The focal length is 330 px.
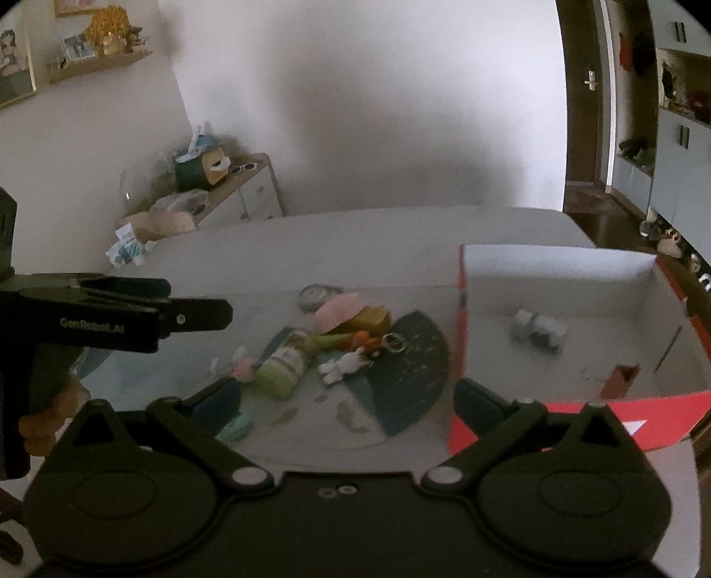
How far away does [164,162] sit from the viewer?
97.1 cm

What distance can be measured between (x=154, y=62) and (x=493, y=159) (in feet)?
4.377

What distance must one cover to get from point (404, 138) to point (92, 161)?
1.038 m

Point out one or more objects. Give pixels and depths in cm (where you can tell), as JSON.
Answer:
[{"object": "key ring", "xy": [393, 342]}, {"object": "bunny", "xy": [342, 366], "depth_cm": 35.7}, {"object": "bottle", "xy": [284, 360], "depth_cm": 35.4}, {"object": "red tag", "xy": [620, 379], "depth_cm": 23.2}, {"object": "cluttered low dresser", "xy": [249, 187], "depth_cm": 105.1}]

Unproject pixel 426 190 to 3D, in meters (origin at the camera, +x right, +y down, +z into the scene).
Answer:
(0.295, -0.443, 1.181)

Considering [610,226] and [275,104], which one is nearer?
[275,104]

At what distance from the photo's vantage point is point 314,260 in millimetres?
552

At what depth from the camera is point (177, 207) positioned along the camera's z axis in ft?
2.635

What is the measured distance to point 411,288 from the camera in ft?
1.476

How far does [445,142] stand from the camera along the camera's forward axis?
104.4 centimetres

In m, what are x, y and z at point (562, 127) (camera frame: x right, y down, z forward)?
(0.763, -0.642, 0.877)

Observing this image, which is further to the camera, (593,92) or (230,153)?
(593,92)

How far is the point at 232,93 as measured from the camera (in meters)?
1.046

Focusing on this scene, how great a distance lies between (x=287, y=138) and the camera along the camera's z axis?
1.150m

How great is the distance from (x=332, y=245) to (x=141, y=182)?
784mm

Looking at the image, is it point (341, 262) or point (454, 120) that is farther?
point (454, 120)

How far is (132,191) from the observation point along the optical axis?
0.861 meters

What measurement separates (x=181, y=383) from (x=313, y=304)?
210mm
